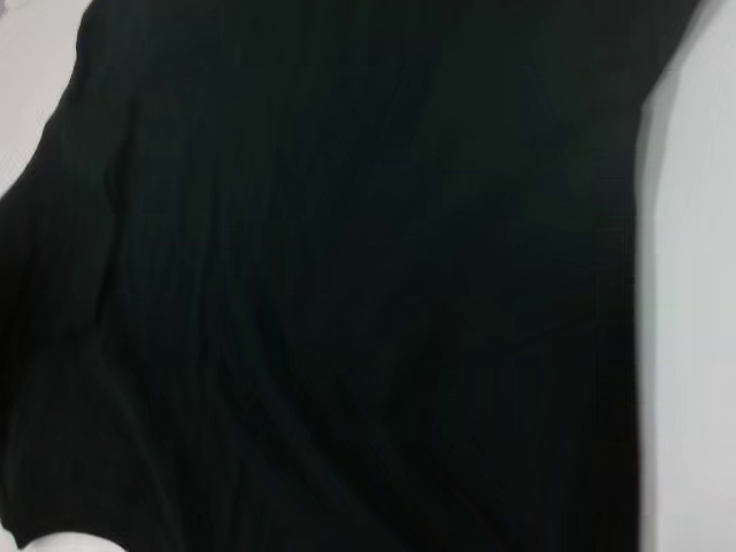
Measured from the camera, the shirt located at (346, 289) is 31.0 centimetres away.
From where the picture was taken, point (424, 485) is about 25.5 centimetres away.
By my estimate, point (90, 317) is 44.0 centimetres from the camera.
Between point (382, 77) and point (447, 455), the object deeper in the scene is point (382, 77).
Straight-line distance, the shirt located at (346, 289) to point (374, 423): 6.3 centimetres.
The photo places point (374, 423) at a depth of 27.7 centimetres.
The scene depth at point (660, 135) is 24.2 centimetres.
